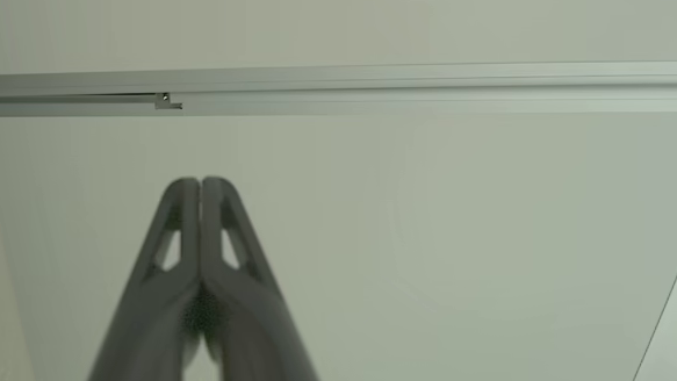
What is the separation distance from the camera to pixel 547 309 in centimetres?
87.4

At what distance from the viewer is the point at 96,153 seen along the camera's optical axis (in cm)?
65.1

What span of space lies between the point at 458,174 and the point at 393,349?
0.906 feet

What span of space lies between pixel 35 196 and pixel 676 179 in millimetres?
818

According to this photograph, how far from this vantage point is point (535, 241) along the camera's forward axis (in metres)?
0.82

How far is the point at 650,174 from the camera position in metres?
0.81

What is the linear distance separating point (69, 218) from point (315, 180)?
31.8 cm

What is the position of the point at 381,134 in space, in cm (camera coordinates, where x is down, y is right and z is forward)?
(-6.9, 4.9, 71.2)

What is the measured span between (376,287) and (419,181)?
0.529 ft

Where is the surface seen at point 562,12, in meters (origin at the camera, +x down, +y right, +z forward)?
(-0.197, 0.241, 0.673)

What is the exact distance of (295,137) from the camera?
2.276 ft

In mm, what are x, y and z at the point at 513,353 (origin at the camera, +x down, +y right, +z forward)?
(234, 245, 899)

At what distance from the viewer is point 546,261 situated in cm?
83.7

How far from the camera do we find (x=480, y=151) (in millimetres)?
744

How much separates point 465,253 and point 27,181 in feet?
1.89

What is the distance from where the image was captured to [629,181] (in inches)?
31.78

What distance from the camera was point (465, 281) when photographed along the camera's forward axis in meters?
0.83
